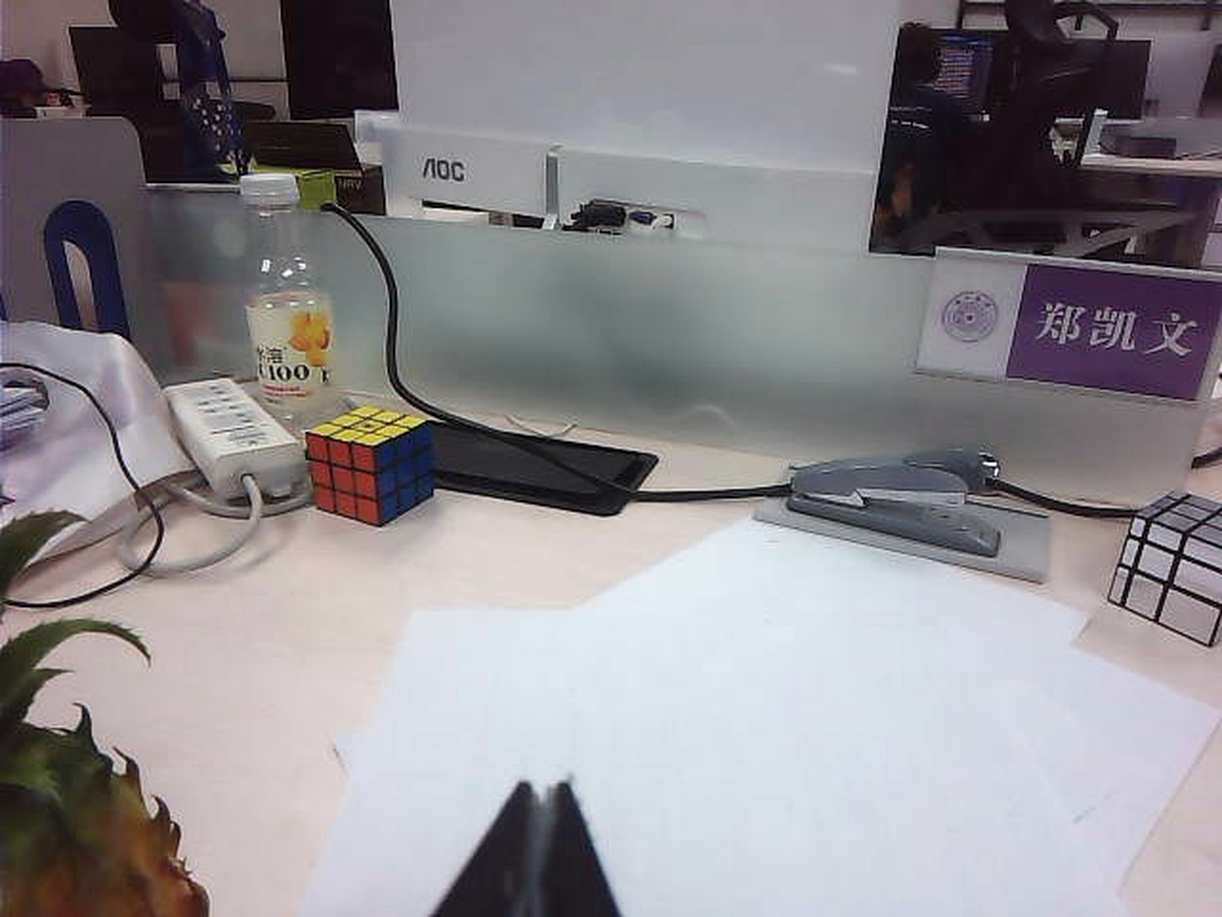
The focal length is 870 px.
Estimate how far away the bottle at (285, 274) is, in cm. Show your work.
Actual span ≈ 19.6 cm
Edges: (276, 173), (300, 428)
Apparent span = sqrt((300 - 276)^2 + (428 - 173)^2) = 256 px
Depth = focal length * actual span / apparent span = 870 * 19.6 / 256 = 66.6 cm
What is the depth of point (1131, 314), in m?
0.574
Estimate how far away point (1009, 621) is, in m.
0.489
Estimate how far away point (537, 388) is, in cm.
75.8
